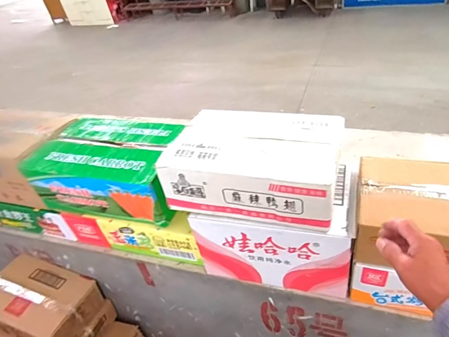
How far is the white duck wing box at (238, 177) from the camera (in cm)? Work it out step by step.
Edges: (154, 163), (334, 187)
Actual size ≈ 43.6 cm
Apparent size = √((334 - 154)² + (187 - 163)²) = 182 px
Focal length ≈ 310 px
Distance = focal length × actual size / apparent size = 310 × 43.6 / 182 = 74.3 cm
